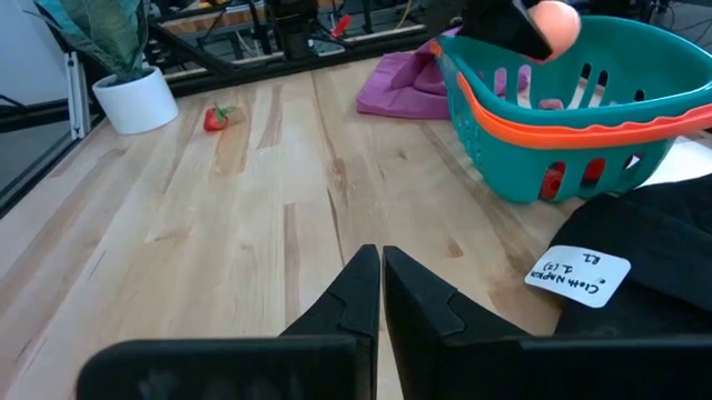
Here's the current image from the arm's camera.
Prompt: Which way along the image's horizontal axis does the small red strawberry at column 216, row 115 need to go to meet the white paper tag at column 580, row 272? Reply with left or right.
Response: right

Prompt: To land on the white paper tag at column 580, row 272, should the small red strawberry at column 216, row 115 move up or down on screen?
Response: down

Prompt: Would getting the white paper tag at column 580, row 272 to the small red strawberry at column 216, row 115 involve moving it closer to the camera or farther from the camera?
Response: farther

